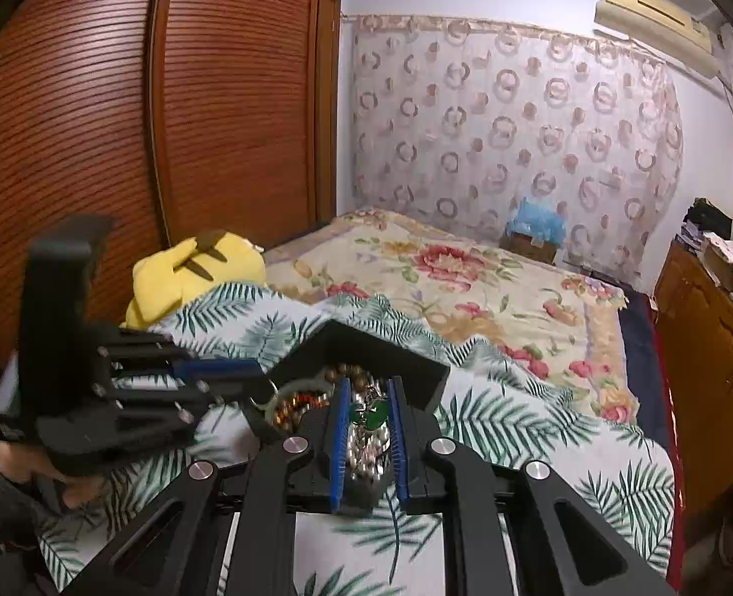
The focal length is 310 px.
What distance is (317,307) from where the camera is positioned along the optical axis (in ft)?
2.83

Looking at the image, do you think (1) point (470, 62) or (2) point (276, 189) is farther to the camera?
(1) point (470, 62)

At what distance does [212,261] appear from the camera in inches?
26.87

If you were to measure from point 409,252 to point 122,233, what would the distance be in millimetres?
1034

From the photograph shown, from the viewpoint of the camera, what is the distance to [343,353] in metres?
0.31

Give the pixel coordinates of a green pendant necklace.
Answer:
(368, 413)

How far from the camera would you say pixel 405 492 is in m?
0.07

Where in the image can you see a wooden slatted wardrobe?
(121, 148)

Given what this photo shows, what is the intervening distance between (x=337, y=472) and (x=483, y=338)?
0.66 metres

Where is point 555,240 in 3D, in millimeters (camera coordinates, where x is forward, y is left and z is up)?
(1607, -1152, 364)

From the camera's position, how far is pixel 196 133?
2.436 ft

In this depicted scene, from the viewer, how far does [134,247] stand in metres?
0.72

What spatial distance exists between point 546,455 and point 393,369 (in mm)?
172

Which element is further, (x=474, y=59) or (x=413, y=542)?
(x=474, y=59)

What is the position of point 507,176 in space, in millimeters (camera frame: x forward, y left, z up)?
(1717, -900, 784)

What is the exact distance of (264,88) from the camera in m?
0.89

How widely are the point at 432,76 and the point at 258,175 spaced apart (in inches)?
55.44

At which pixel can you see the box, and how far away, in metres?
[420, 368], 0.264 metres

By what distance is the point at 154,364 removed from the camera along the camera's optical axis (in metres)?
0.16

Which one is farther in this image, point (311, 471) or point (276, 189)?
point (276, 189)
